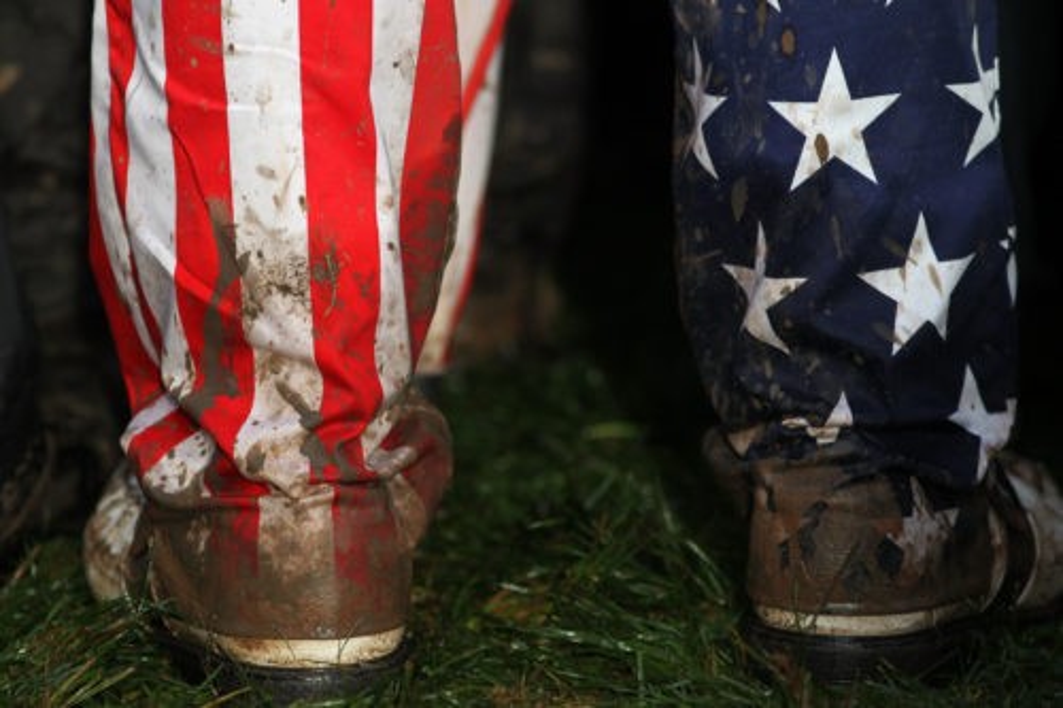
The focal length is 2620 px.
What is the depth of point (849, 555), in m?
0.908
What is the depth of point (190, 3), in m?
0.836
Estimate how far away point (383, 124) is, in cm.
86.4
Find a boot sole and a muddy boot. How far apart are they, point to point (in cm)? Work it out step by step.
Boot sole: pixel (279, 675), depth ≈ 89.4 cm
Muddy boot: pixel (277, 568), depth ≈ 88.3 cm
Offset across the image ≈ 3.7 cm
Depth offset = 89.4 - 88.3 = 1.1 cm
Straight-line distance = sqrt(offset across the image^2 + depth offset^2) = sqrt(3.7^2 + 1.1^2) = 3.9 cm
